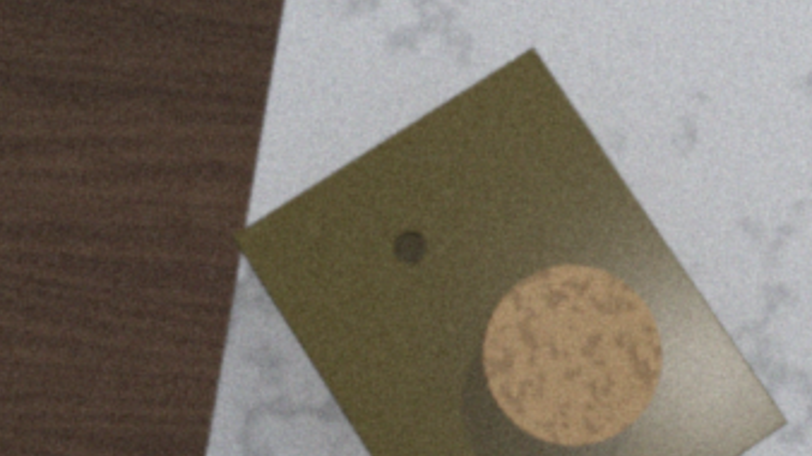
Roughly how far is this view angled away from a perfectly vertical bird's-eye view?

7 degrees

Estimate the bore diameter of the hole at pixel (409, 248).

6 millimeters

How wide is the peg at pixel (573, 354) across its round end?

31 millimeters

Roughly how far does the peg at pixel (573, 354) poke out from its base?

8 millimeters

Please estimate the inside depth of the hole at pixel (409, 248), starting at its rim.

4 millimeters

